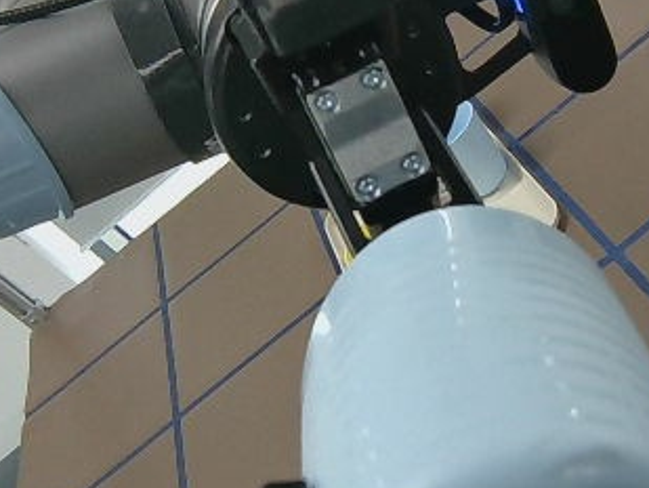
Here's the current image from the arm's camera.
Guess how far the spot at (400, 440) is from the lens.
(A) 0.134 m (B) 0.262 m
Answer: A
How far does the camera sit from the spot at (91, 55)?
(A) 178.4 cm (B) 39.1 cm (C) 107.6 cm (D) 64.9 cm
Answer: B
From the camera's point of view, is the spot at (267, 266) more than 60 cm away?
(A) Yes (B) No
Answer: A
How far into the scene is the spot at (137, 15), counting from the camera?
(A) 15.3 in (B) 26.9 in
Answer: A
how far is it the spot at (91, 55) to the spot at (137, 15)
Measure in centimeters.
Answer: 2.4 cm.
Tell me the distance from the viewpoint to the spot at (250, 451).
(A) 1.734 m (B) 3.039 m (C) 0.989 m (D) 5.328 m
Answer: C
